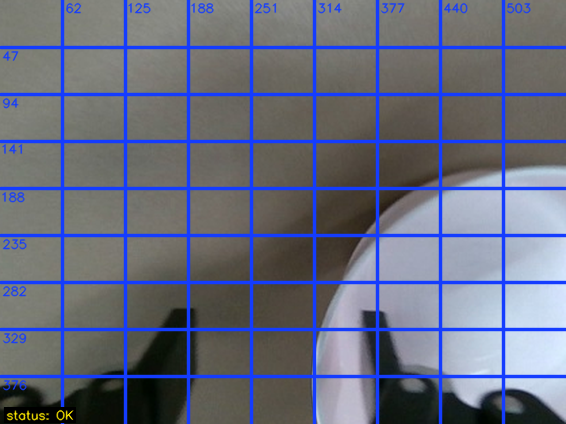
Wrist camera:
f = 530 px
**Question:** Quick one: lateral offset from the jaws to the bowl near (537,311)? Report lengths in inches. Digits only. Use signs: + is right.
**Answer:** 3.6

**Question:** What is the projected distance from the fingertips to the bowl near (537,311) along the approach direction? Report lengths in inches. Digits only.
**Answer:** 0.8

